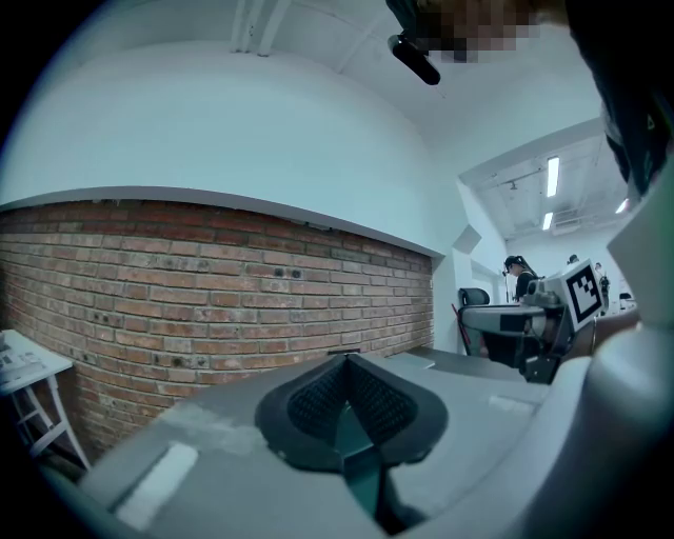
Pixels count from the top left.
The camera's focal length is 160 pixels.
<question>Need the closer of point column 332, row 287 and point column 407, row 322 to the camera. Return JSON.</question>
<answer>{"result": "point column 332, row 287"}</answer>
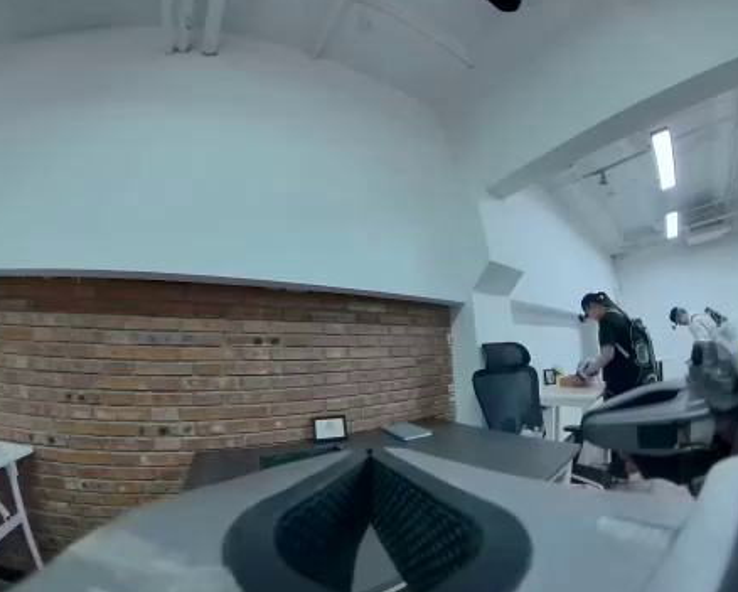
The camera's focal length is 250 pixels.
<question>Need the closer of point column 272, row 361 and point column 374, row 284 to the camera. Return JSON.</question>
<answer>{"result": "point column 272, row 361"}</answer>
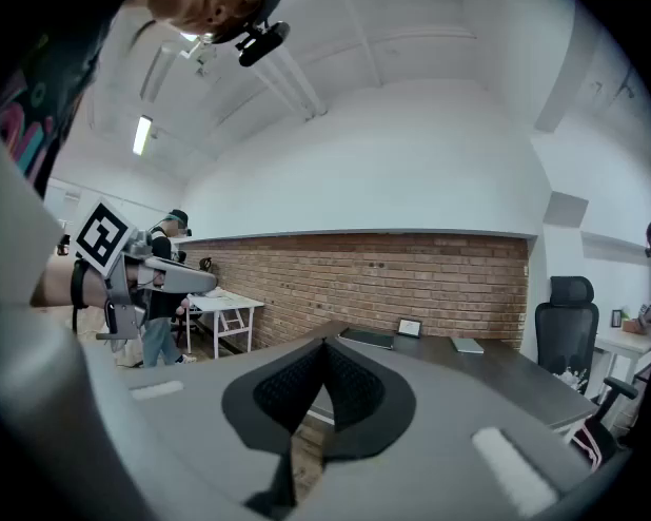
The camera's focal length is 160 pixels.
<question>Need the closer of point column 295, row 220 and point column 202, row 323 to the camera. Return JSON.</question>
<answer>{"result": "point column 295, row 220"}</answer>
